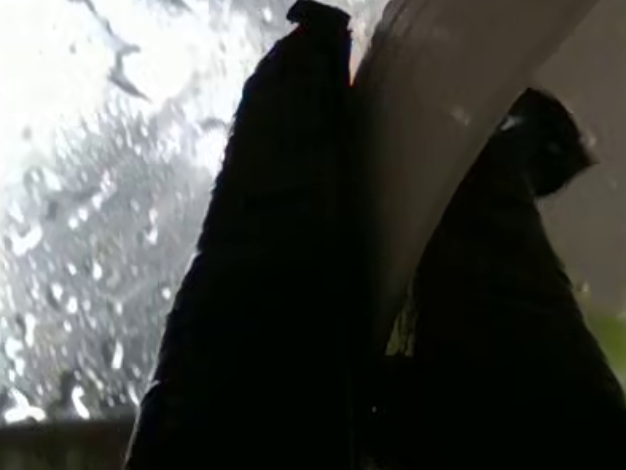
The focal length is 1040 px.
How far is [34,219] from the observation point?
0.437 metres

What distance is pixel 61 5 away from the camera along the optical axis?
1.312ft

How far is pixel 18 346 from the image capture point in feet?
1.506

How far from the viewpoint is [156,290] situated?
1.529ft
